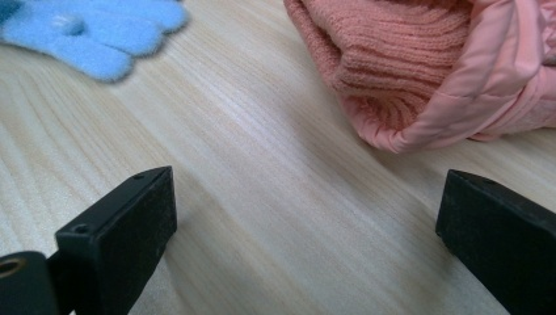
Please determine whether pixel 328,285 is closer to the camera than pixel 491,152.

yep

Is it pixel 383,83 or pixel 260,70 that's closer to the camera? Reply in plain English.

It's pixel 383,83.

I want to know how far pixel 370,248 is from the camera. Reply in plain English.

The camera is 0.096 metres from pixel 370,248.

